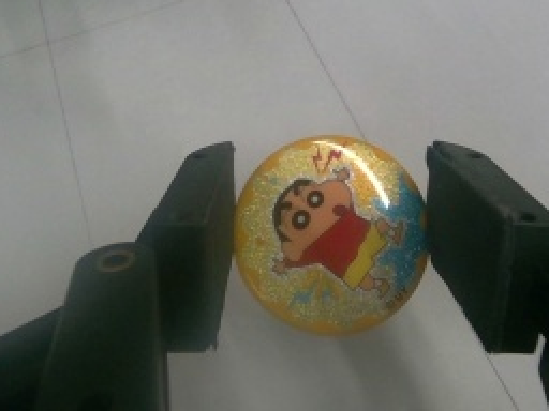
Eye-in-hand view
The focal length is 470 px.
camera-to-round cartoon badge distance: 85 millimeters
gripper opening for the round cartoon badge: 35 millimeters
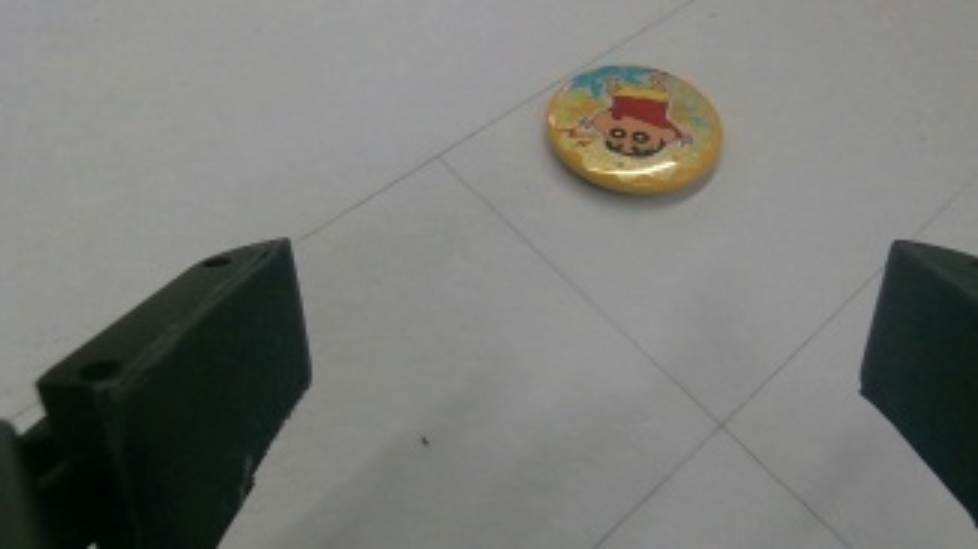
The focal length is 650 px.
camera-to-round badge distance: 160 millimeters
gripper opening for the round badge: 42 millimeters
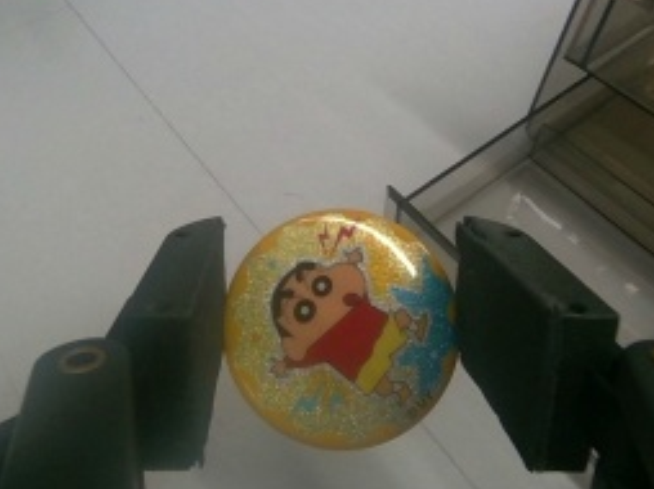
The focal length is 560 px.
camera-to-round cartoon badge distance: 85 millimeters
